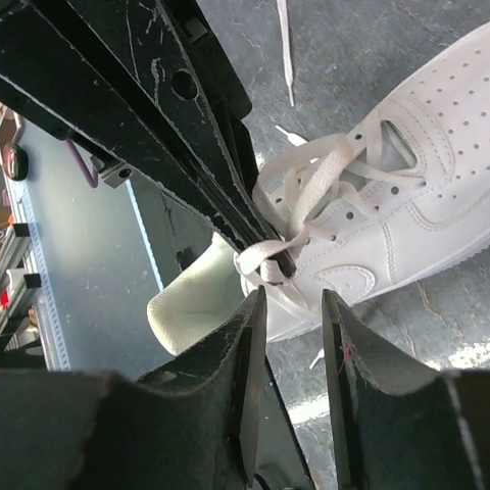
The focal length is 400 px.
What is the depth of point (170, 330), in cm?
26.0
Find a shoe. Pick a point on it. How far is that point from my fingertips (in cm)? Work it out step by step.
Where the fingertips would meet: at (294, 301), depth ≈ 14.9 cm
Shoe: at (475, 140), depth ≈ 18.2 cm
Ahead = object depth − fingertip depth = 18.2 − 14.9 = 3.3 cm
Right of the fingertips ≈ 8.3 cm
Down from the fingertips ≈ -6.9 cm
Distance = √(ahead² + right² + down²) = √(3.3² + 8.3² + (-6.9)²) = 11.3 cm
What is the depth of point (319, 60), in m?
0.308
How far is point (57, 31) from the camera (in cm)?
10.7
